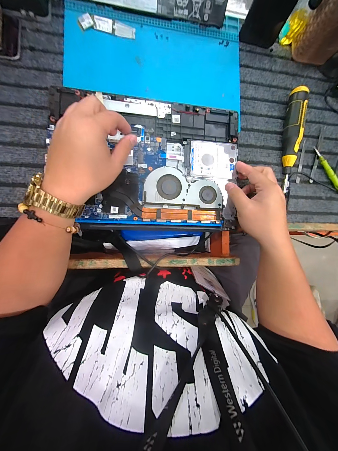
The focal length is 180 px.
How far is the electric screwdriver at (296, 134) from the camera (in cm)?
38.2
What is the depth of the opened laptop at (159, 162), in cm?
33.8
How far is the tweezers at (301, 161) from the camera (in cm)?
41.0
